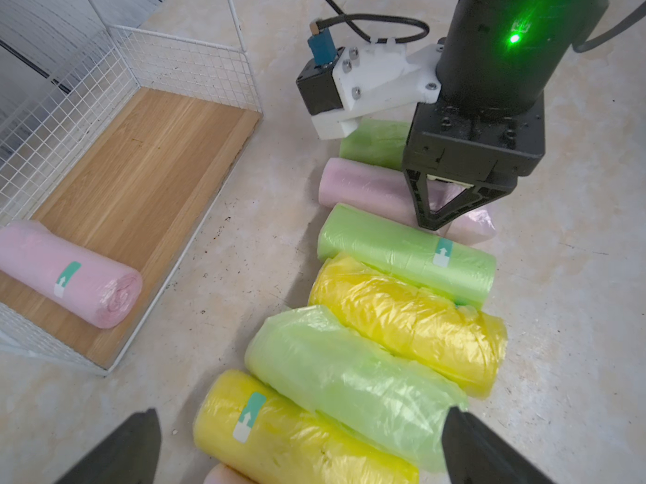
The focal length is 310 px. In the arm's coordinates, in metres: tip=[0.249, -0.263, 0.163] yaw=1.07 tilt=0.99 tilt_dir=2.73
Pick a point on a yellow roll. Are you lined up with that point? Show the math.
Yellow roll: at (455, 339)
Where the gripper would land if it went straight down: (317, 427)
Offset right in the picture: about 0.089 m
Offset up in the picture: about 0.045 m
Picture right, in the arm's axes = (cos(yaw), sin(yaw)) = (cos(1.07), sin(1.07)) = (0.480, 0.877)
Picture up, in the arm's axes = (-sin(yaw), cos(yaw)) = (-0.877, 0.480)
Move = offset right * picture right + offset up * picture up = 0.089 * (0.480, 0.877) + 0.045 * (-0.877, 0.480) = (0.003, 0.100) m
Target = tip + move = (0.249, -0.263) + (0.003, 0.100) = (0.252, -0.163) m
Distance to move = sqrt(0.003^2 + 0.100^2) = 0.100 m
Lined up (within 0.02 m)? 0.100 >= 0.02, so no
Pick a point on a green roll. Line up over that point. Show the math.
Green roll: at (425, 259)
Where the gripper would land if it went straight down: (317, 427)
Offset right in the picture: about 0.082 m
Offset up in the picture: about 0.097 m
Picture right, in the arm's axes = (cos(yaw), sin(yaw)) = (cos(1.07), sin(1.07)) = (0.480, 0.877)
Picture up, in the arm's axes = (-sin(yaw), cos(yaw)) = (-0.877, 0.480)
Move = offset right * picture right + offset up * picture up = 0.082 * (0.480, 0.877) + 0.097 * (-0.877, 0.480) = (-0.046, 0.118) m
Target = tip + move = (0.249, -0.263) + (-0.046, 0.118) = (0.203, -0.145) m
Distance to move = sqrt((-0.046)^2 + 0.118^2) = 0.127 m
Lined up already (within 0.02 m)? 0.127 >= 0.02, so no
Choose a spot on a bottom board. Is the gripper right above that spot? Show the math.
Bottom board: at (127, 206)
Where the gripper would land if it went straight down: (317, 427)
Offset right in the picture: about -0.195 m
Offset up in the picture: about 0.193 m
Picture right, in the arm's axes = (cos(yaw), sin(yaw)) = (cos(1.07), sin(1.07)) = (0.480, 0.877)
Picture up, in the arm's axes = (-sin(yaw), cos(yaw)) = (-0.877, 0.480)
Move = offset right * picture right + offset up * picture up = -0.195 * (0.480, 0.877) + 0.193 * (-0.877, 0.480) = (-0.263, -0.078) m
Target = tip + move = (0.249, -0.263) + (-0.263, -0.078) = (-0.014, -0.341) m
Distance to move = sqrt((-0.263)^2 + (-0.078)^2) = 0.274 m
Lined up (within 0.02 m)? 0.274 >= 0.02, so no
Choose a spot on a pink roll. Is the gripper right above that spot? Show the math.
Pink roll: at (83, 281)
Where the gripper would land if it went straight down: (317, 427)
Offset right in the picture: about -0.177 m
Offset up in the picture: about 0.094 m
Picture right, in the arm's axes = (cos(yaw), sin(yaw)) = (cos(1.07), sin(1.07)) = (0.480, 0.877)
Picture up, in the arm's axes = (-sin(yaw), cos(yaw)) = (-0.877, 0.480)
Move = offset right * picture right + offset up * picture up = -0.177 * (0.480, 0.877) + 0.094 * (-0.877, 0.480) = (-0.167, -0.110) m
Target = tip + move = (0.249, -0.263) + (-0.167, -0.110) = (0.082, -0.373) m
Distance to move = sqrt((-0.167)^2 + (-0.110)^2) = 0.200 m
Lined up (within 0.02 m)? 0.200 >= 0.02, so no
